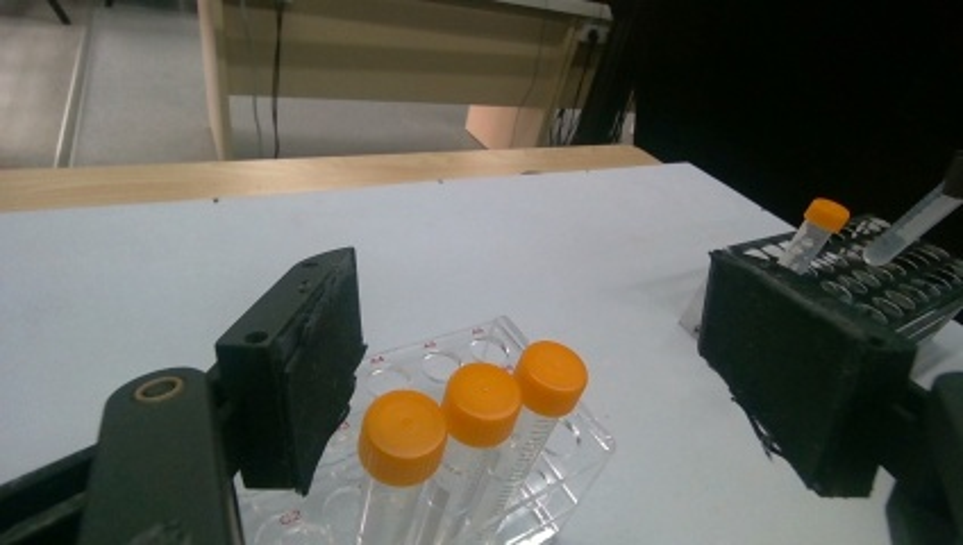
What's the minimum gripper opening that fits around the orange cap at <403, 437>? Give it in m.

0.020 meters

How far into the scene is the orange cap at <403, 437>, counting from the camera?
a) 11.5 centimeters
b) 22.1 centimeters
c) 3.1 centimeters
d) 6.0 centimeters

a

